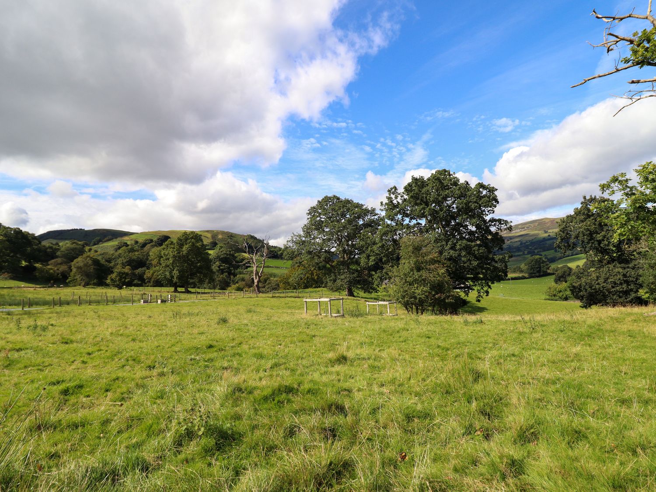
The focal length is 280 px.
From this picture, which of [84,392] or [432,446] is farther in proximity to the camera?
[84,392]

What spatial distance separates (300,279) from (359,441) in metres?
48.2

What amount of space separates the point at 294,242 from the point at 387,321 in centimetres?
3296

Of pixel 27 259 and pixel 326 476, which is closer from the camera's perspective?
pixel 326 476

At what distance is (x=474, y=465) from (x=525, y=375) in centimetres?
437

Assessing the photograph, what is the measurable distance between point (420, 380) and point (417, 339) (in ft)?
17.8

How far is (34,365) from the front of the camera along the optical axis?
936 cm

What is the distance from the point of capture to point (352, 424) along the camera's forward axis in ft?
15.3

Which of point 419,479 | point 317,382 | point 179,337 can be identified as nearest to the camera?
point 419,479

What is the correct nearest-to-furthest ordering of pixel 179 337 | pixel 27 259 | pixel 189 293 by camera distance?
pixel 179 337
pixel 189 293
pixel 27 259

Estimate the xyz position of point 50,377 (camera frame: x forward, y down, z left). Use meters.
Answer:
(8.02, 3.77, 7.95)

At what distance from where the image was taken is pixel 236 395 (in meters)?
6.15

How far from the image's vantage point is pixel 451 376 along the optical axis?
6516 millimetres

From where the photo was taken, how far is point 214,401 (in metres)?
5.73

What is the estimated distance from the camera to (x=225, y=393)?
243 inches

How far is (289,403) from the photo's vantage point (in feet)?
18.8

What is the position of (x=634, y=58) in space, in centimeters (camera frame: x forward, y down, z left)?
(606, -405, -664)

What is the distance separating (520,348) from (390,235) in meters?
27.0

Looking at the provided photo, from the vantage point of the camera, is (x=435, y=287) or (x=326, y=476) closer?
(x=326, y=476)

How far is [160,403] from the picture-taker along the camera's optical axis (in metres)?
5.98

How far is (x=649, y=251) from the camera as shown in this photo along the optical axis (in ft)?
103

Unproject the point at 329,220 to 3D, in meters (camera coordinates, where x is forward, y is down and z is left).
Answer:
(47.56, -4.38, -0.26)

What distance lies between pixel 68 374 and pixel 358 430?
9.01 meters
